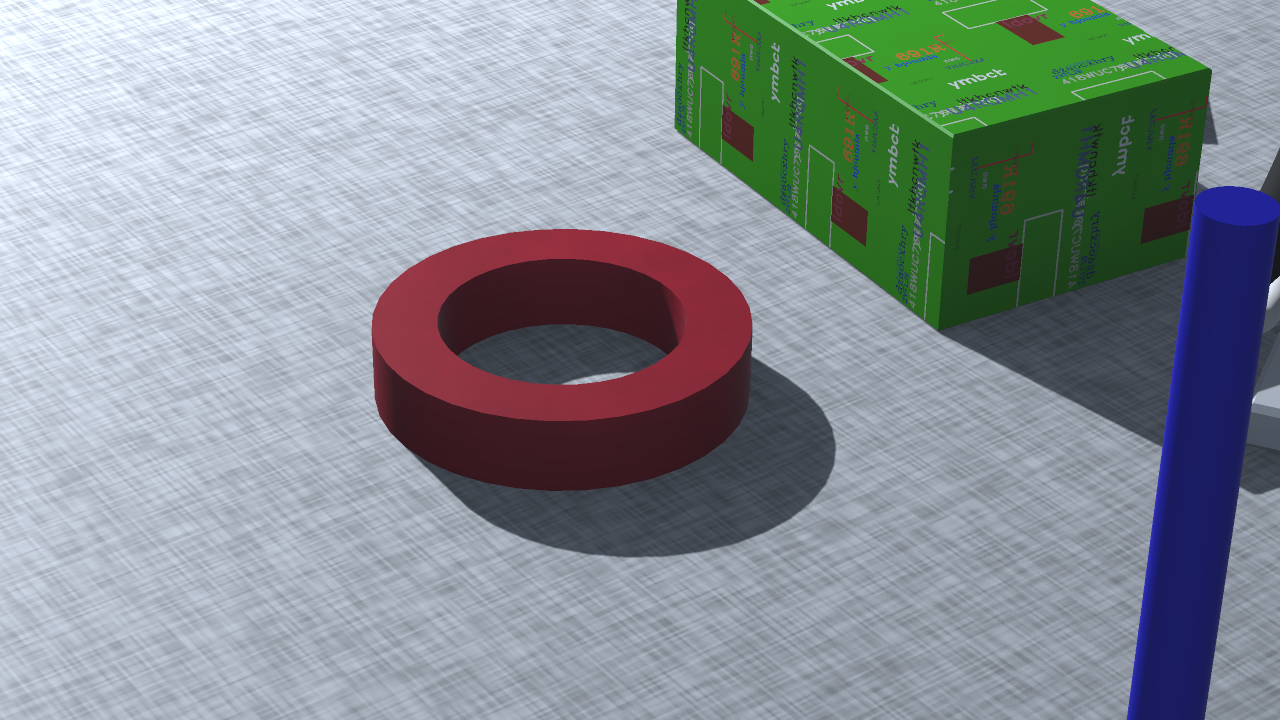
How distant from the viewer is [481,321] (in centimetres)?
85.4

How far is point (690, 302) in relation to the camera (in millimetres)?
831

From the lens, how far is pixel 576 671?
0.712 meters

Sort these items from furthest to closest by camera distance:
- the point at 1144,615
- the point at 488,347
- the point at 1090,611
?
the point at 488,347, the point at 1090,611, the point at 1144,615

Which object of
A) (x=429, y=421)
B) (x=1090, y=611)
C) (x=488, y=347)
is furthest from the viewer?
(x=488, y=347)

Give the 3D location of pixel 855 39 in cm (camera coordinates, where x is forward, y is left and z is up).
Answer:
(88.9, -7.1, 10.5)

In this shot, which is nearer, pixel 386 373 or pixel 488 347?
pixel 386 373

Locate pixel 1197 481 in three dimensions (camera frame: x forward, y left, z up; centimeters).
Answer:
(53.0, -10.9, -2.4)

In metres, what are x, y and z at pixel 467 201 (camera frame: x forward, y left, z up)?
(0.938, 0.060, 0.055)

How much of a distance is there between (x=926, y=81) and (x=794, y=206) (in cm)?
8.2

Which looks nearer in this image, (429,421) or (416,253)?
(429,421)

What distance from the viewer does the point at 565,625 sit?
0.729 meters

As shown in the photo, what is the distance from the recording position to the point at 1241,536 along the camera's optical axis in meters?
0.769

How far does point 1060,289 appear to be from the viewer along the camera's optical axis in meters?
0.884

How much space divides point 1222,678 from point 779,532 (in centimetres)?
13.1

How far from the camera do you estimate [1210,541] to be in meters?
0.537

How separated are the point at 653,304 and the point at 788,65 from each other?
0.108 m

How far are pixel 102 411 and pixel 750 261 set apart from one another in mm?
222

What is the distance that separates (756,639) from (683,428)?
0.284 feet

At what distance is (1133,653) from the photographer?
72.1cm

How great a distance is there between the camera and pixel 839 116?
88.4cm

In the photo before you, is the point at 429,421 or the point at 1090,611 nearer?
the point at 1090,611

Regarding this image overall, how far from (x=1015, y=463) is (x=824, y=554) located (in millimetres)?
76
